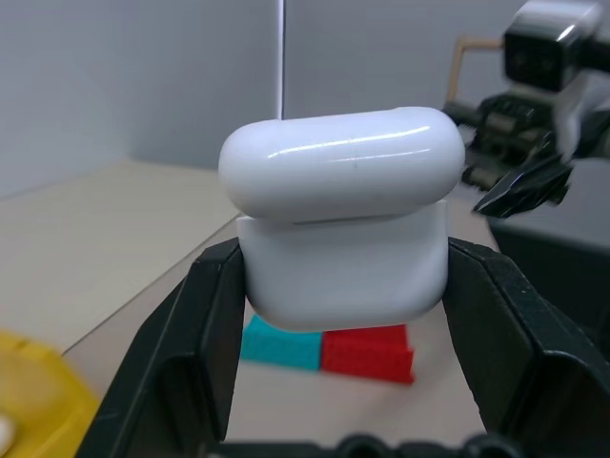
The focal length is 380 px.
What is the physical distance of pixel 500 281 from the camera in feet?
0.235

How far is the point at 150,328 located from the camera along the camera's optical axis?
65 mm

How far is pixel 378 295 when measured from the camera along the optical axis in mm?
89

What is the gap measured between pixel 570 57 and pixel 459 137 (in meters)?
0.179

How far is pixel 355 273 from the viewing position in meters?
0.088

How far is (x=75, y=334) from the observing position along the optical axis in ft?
1.053

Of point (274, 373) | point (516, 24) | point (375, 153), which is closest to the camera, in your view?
point (375, 153)

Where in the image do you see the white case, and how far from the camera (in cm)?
(343, 239), 8.7 cm

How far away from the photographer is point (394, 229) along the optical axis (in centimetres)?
8.6

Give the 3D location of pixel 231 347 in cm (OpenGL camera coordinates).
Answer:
(-1.6, -2.5, -7.9)

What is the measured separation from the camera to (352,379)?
0.948 feet

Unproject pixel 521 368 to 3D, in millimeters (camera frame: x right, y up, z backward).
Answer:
(35, -23, -61)

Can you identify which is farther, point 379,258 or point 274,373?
point 274,373

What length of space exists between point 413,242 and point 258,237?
0.117 ft

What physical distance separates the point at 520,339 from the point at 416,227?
3.2 centimetres

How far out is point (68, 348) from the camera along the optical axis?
305 millimetres
